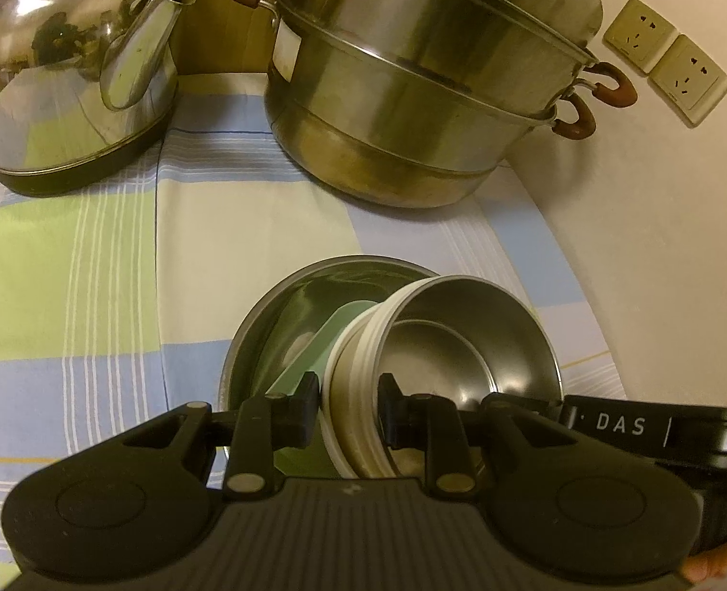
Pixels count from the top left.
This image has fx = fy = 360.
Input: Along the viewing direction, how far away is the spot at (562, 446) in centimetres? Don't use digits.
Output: seven centimetres
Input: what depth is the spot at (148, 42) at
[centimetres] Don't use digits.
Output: fifteen centimetres
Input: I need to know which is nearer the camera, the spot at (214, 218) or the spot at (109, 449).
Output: the spot at (109, 449)
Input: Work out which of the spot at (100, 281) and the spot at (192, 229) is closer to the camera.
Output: the spot at (100, 281)
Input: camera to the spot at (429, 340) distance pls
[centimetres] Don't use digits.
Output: nineteen centimetres
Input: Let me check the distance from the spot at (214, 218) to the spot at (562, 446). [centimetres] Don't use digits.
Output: twenty-eight centimetres
